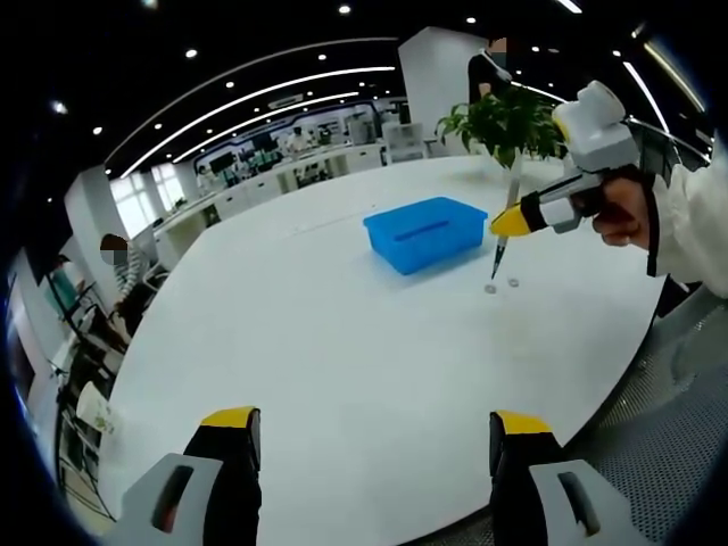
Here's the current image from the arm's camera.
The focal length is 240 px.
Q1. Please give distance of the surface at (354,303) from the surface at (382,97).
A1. about 6.20 metres

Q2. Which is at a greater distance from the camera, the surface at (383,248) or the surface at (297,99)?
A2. the surface at (297,99)

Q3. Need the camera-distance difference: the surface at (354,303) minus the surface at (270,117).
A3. about -3.64 metres

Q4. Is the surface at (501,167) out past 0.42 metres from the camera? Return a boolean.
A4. true

